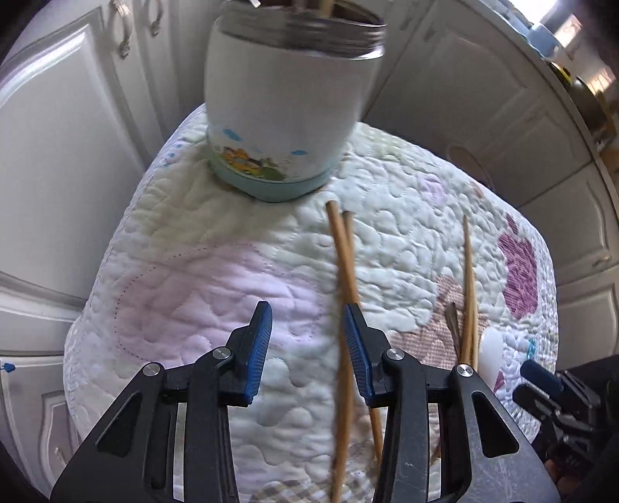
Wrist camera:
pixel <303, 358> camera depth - 13.8 cm
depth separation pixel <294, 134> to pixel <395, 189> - 8.3 cm
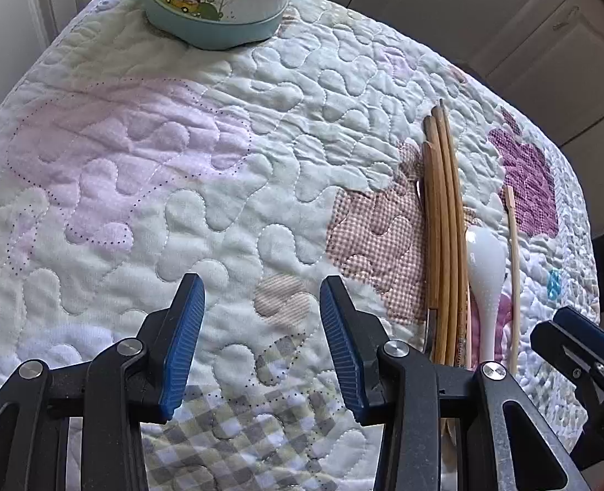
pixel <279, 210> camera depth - 17.7 cm
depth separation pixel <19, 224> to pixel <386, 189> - 8.4 cm
